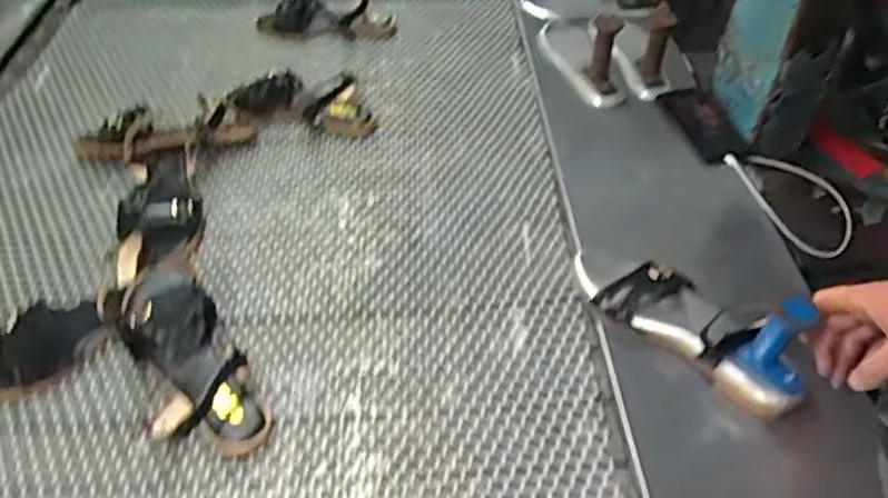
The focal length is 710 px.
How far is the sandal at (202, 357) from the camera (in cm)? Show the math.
Edge pixels: (146, 269), (236, 456)
True span across the view ≈ 21.0 cm
Span in the image = √((236 - 146)² + (456 - 269)²) = 208 px
Depth = focal length × true span / span in the image = 710 × 21.0 / 208 = 71.7 cm
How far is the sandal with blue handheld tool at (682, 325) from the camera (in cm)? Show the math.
Edge pixels: (574, 267), (817, 322)
True span across the view ≈ 24.0 cm
Span in the image = √((817 - 574)² + (322 - 267)²) = 249 px
Depth = focal length × true span / span in the image = 710 × 24.0 / 249 = 68.4 cm
